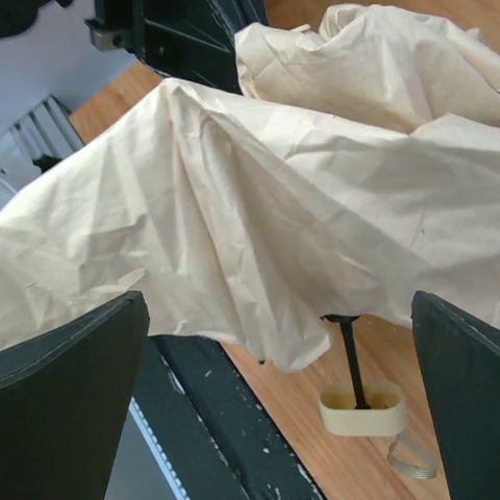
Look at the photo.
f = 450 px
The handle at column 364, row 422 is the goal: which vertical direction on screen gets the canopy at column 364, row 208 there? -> down
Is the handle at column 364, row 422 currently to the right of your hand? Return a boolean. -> true
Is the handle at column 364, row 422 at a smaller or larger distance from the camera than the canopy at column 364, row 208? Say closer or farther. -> farther
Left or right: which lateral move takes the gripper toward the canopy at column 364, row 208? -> right
